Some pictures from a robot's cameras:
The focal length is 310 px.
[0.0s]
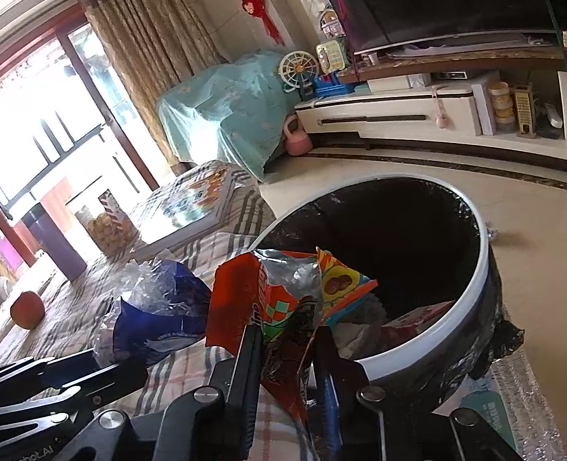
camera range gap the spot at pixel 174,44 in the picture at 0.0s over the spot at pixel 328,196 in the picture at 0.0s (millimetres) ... 1979
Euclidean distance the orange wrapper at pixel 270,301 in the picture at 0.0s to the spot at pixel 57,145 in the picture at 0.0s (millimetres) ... 4296
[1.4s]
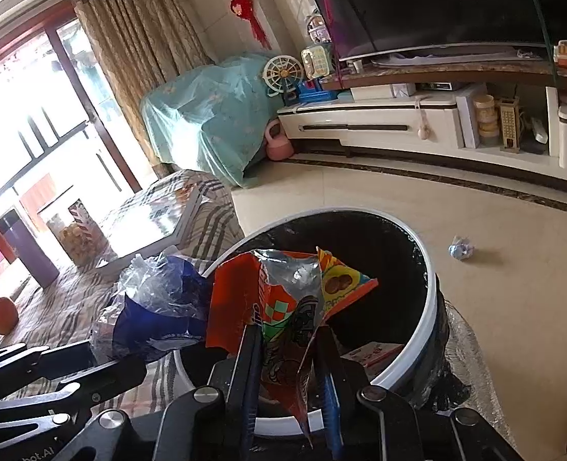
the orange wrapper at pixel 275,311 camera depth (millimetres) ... 115
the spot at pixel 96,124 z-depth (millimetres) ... 2250
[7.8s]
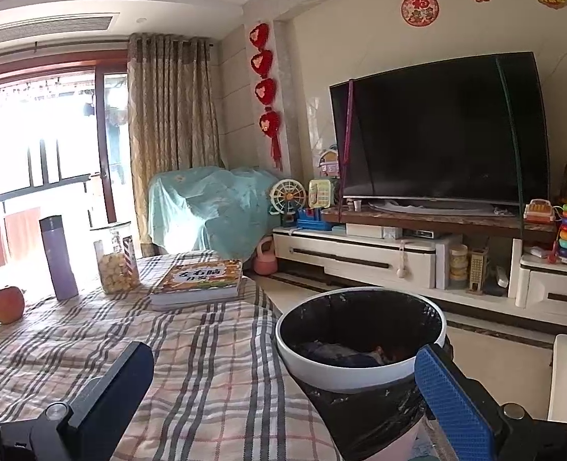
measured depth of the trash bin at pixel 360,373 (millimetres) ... 254
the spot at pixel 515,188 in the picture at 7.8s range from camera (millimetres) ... 1093
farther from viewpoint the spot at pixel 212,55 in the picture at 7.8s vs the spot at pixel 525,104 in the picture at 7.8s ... spot at pixel 212,55 in the picture at 7.8s
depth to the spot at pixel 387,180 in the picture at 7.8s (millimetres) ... 1648
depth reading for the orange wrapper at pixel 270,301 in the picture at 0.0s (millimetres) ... 117
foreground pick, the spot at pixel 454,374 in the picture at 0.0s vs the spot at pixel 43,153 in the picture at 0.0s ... spot at pixel 454,374 in the picture at 0.0s
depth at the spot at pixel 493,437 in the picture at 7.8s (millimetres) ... 50
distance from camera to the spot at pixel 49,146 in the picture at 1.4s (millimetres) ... 3041
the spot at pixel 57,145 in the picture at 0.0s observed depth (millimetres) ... 3119
